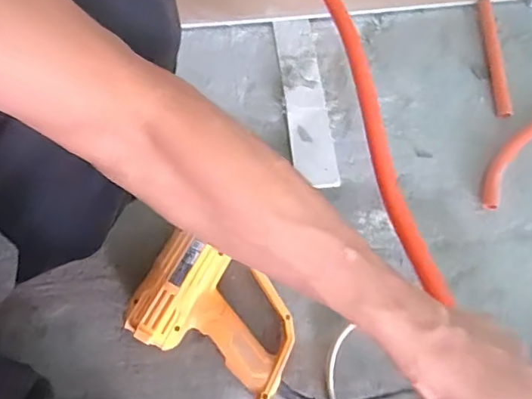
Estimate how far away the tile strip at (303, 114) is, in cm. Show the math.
Opposite edges: (291, 19), (320, 189)
Real size ≈ 26.5 cm
Apparent size = √((320 − 291)² + (189 − 19)²) = 172 px
Focal length ≈ 470 px
Depth = focal length × real size / apparent size = 470 × 26.5 / 172 = 72.4 cm
